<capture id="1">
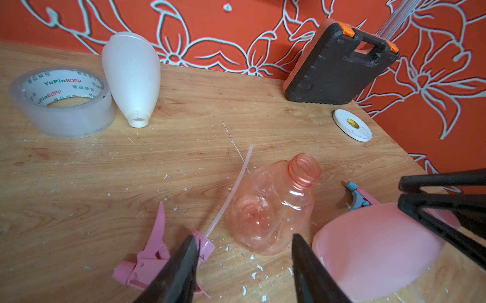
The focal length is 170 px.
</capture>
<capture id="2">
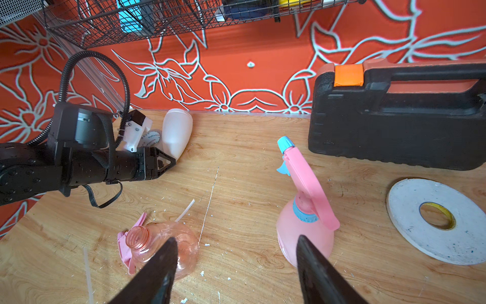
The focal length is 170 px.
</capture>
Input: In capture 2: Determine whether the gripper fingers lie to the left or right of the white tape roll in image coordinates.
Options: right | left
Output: left
